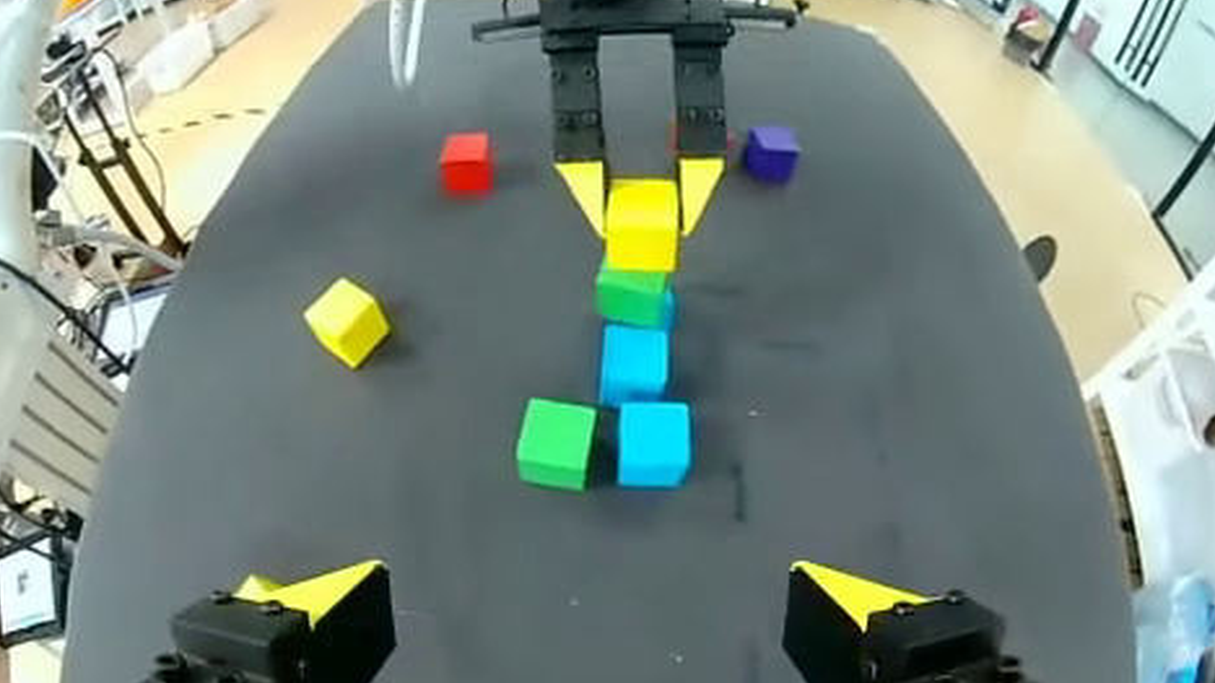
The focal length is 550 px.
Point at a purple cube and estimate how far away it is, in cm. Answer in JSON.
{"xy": [774, 149], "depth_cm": 35.4}
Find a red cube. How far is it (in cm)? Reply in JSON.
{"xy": [468, 164], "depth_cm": 33.1}
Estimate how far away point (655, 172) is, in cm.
37.4
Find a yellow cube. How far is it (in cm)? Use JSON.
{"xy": [346, 320], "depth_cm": 25.8}
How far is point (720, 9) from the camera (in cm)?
18.1
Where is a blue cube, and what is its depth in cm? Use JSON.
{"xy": [652, 424], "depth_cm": 24.1}
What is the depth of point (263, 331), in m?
0.29
